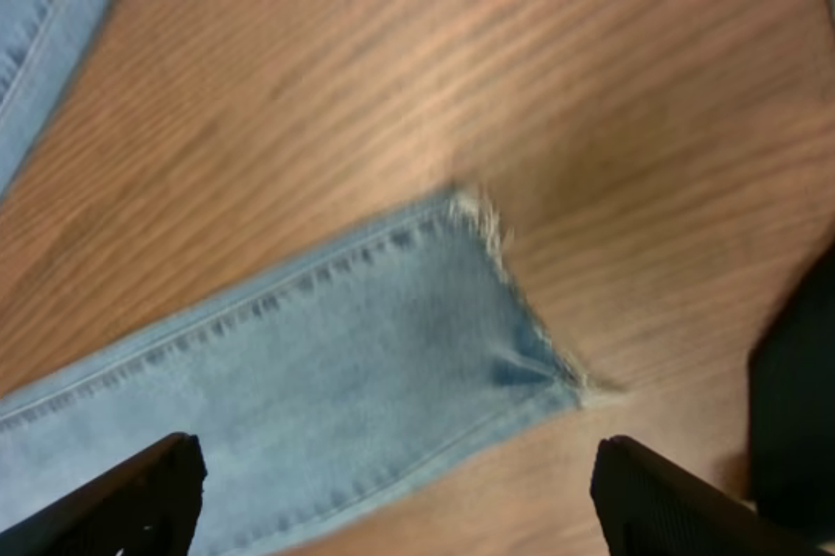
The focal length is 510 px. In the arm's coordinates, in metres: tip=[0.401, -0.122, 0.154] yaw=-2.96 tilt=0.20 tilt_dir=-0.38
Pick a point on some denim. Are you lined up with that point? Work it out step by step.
Denim: pixel (368, 363)
Where the gripper would land: (454, 246)
Gap right in the image ~ -0.044 m
Gap up in the image ~ -0.068 m
Image right, in the arm's axes = (cos(yaw), sin(yaw)) = (cos(-2.96), sin(-2.96)) = (-0.984, -0.181)
Image up, in the arm's axes = (-sin(yaw), cos(yaw)) = (0.181, -0.984)
Move = gap right * image right + gap up * image up = -0.044 * (-0.984, -0.181) + (-0.068) * (0.181, -0.984) = (0.031, 0.075) m
New position = tip + move = (0.401, -0.122) + (0.031, 0.075) = (0.432, -0.047) m
Length of the move = sqrt(0.031**2 + 0.075**2) = 0.081 m
Lined up (within 0.02 m)? 0.081 >= 0.02, so no
